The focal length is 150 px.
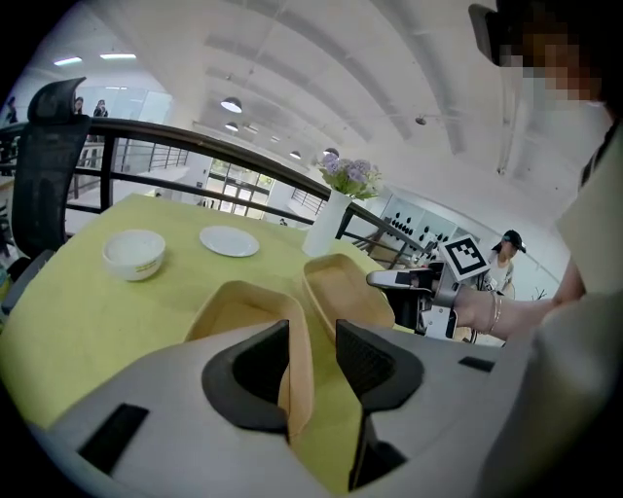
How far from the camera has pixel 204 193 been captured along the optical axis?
56.3cm

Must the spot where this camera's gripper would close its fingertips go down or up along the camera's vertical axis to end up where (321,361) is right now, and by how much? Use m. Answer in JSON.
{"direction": "down", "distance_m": 0.112}

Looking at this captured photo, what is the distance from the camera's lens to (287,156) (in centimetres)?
574.6

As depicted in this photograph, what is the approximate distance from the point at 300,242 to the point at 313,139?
20.711 feet

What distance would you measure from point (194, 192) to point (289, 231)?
48.1 cm

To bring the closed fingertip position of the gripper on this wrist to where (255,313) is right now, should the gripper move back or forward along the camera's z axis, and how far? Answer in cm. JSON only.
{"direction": "forward", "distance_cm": 8.8}

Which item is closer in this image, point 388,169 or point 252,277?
point 252,277

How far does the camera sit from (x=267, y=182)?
5460mm

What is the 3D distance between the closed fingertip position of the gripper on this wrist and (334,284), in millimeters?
170

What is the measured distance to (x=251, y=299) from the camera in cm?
20.0

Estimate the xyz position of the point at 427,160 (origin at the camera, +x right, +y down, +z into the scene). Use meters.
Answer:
(3.089, -2.367, 2.970)

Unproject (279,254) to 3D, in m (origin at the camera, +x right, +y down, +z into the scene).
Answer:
(-0.094, 0.018, 0.418)

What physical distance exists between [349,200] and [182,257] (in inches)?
18.38

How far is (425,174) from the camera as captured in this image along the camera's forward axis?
304.7 centimetres

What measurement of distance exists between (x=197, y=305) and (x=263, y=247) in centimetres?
25.5

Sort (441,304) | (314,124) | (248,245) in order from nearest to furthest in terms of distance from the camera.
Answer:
1. (441,304)
2. (248,245)
3. (314,124)

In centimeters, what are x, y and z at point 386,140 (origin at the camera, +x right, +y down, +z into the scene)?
(231.1, -334.6, 365.6)

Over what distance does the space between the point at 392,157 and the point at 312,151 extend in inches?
134.55

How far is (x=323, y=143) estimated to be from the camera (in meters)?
5.102

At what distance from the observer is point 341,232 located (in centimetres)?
109.2

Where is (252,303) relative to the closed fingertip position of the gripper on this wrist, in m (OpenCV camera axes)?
(-0.097, 0.030, 0.092)

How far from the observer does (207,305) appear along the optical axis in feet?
0.470

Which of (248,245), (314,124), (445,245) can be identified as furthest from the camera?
(314,124)

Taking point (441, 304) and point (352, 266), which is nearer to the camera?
point (441, 304)

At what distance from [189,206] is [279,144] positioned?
6610mm

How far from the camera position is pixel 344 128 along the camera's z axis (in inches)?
158.45

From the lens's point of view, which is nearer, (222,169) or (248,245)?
(248,245)
